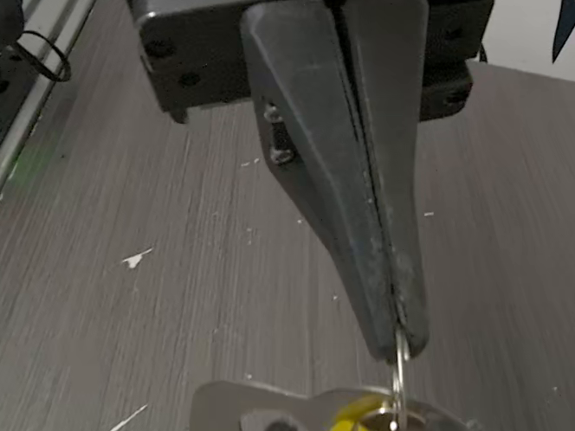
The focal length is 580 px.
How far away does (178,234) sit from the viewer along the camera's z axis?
18.07 inches

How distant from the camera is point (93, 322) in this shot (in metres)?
0.41

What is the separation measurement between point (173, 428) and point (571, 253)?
367mm

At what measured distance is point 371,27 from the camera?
0.448 ft

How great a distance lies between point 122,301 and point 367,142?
1.047 feet

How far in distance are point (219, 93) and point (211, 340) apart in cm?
26.9

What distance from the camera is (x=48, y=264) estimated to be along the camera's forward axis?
0.43m

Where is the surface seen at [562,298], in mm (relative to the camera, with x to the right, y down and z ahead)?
(236, 66, 487)

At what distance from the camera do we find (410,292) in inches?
5.11

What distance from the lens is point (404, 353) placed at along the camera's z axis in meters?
0.13

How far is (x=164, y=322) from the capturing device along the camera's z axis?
0.42m

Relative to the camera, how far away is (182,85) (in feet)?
0.54

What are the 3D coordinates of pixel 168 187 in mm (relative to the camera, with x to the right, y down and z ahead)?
(-92, -25, 484)

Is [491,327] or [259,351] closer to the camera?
[259,351]

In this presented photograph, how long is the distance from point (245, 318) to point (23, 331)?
13.5cm

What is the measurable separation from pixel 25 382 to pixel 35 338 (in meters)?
0.03

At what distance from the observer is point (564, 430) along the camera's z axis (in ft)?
1.37

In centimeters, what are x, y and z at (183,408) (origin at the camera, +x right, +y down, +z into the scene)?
(-5.9, 10.5, 38.6)

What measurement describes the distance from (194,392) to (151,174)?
0.17m
